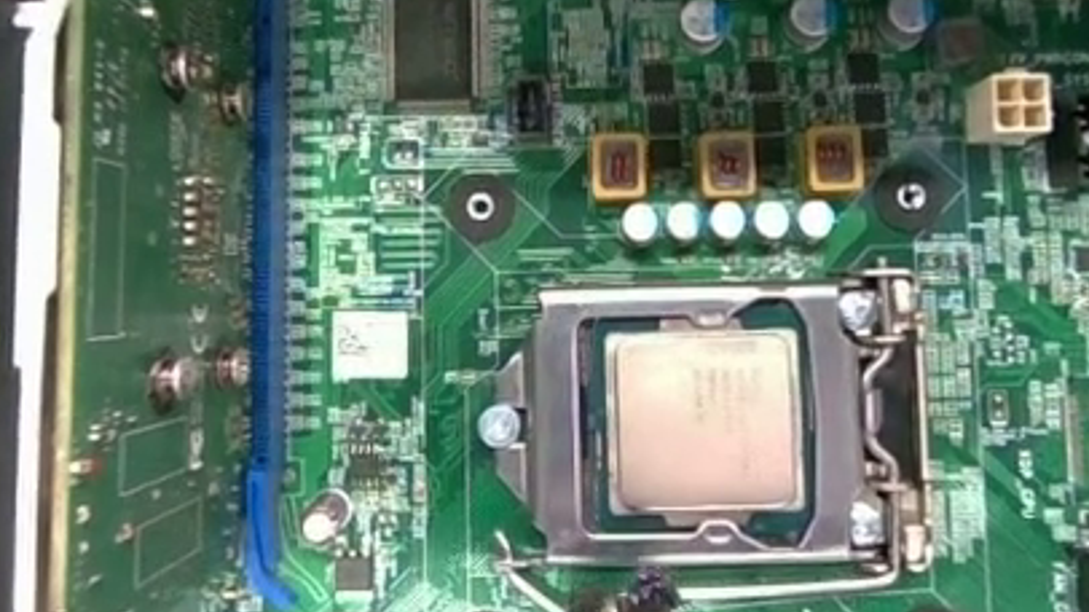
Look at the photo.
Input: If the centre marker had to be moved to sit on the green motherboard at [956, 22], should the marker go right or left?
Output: Right.
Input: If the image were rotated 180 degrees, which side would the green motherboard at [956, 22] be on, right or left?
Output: Left.
